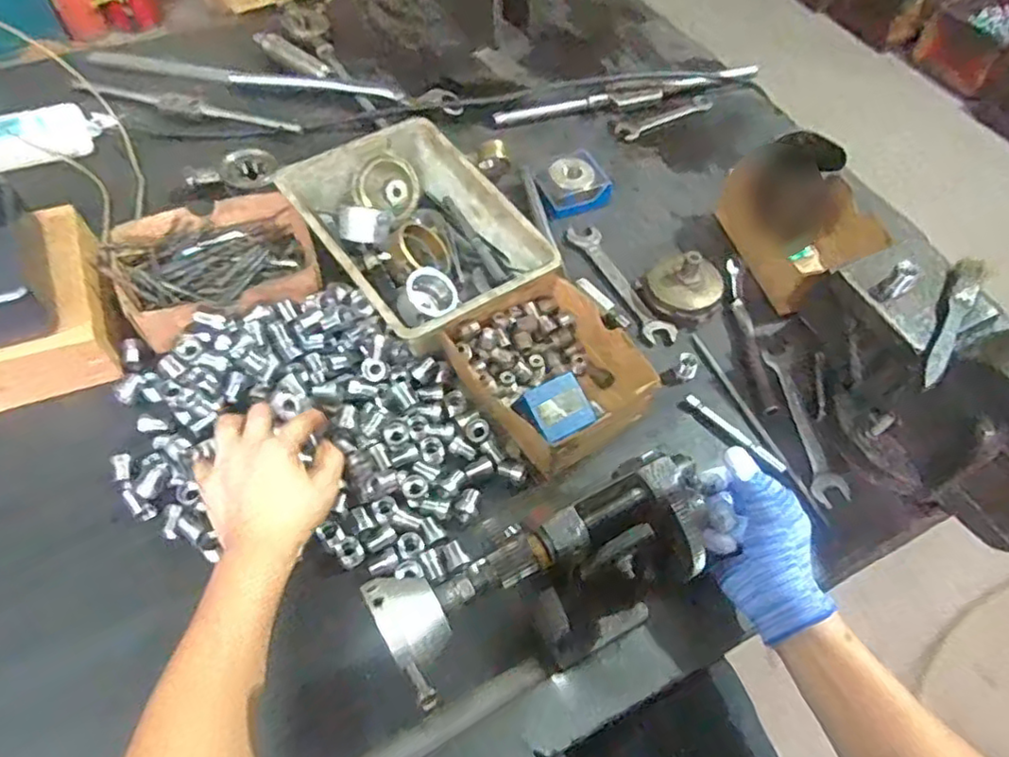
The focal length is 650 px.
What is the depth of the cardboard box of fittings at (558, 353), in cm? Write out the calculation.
Opposite edges: (497, 304), (610, 442)
True size across the view ~ 16.1 cm
Size in the image = sqrt((610 - 497)**2 + (442 - 304)**2) = 178 px
Depth = focal length * true size / size in the image = 650 * 16.1 / 178 = 58.8 cm
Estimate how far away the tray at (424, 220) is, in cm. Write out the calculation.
Opposite edges: (275, 175), (561, 265)
True size across the view ~ 29.2 cm
Size in the image = sqrt((561 - 275)**2 + (265 - 175)**2) = 300 px
Depth = focal length * true size / size in the image = 650 * 29.2 / 300 = 63.3 cm
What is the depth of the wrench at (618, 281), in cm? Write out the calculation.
Opposite edges: (573, 226), (670, 347)
True size across the view ~ 16.1 cm
Size in the image = sqrt((670 - 573)**2 + (347 - 226)**2) = 155 px
Depth = focal length * true size / size in the image = 650 * 16.1 / 155 = 67.5 cm
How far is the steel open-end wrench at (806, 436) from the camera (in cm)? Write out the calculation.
Opposite edges: (764, 348), (831, 509)
True size across the view ~ 16.3 cm
Size in the image = sqrt((831 - 764)**2 + (509 - 348)**2) = 174 px
Depth = focal length * true size / size in the image = 650 * 16.3 / 174 = 60.9 cm
